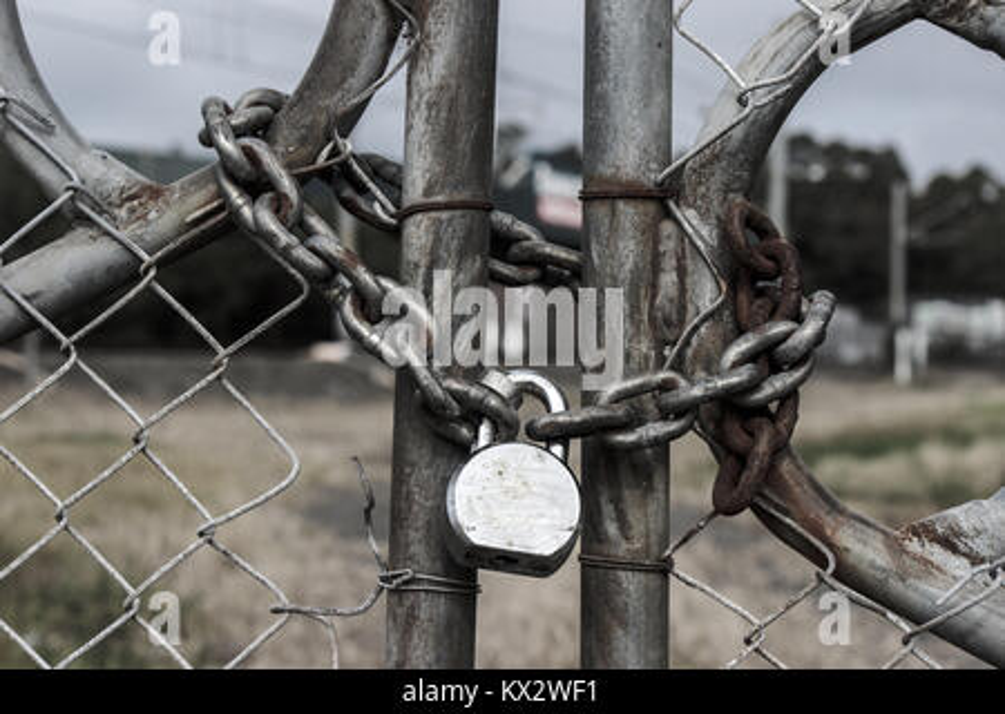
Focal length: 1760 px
Am I right that the padlock at pixel (x=514, y=494) is wider than 7.5 cm?

no

Am I right that the padlock shackle is wider than 8.2 cm?

no

Estimate how far from the lens the padlock at pixel (x=514, y=494) is. Report lengths in centimetres. No need to be exact.

67 cm

Roughly how far is the padlock shackle at pixel (x=539, y=393) from the padlock at pixel (x=514, y=494) in the actual scene? Report lengths in centimetres. No need to be exact.

6 cm

